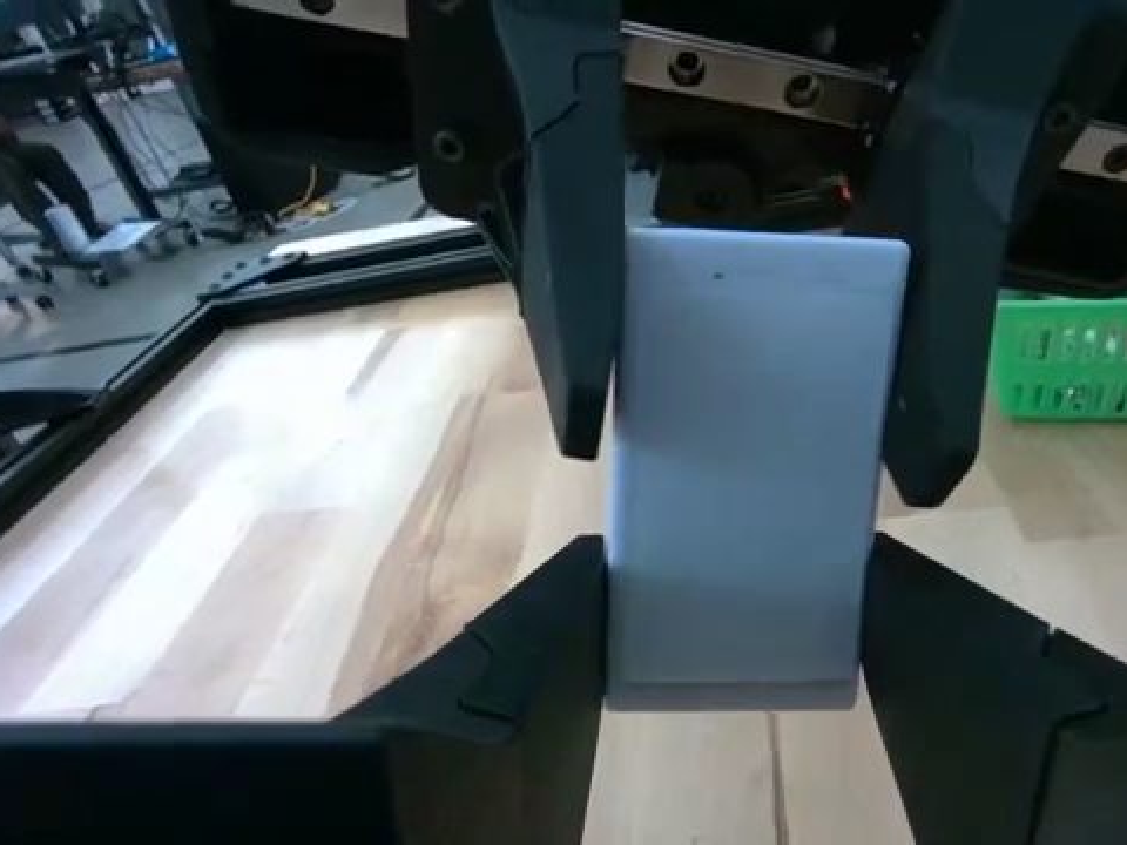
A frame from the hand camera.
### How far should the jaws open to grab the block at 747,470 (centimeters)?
3.2 cm

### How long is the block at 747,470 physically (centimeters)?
5.7 cm

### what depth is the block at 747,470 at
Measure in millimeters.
91 mm

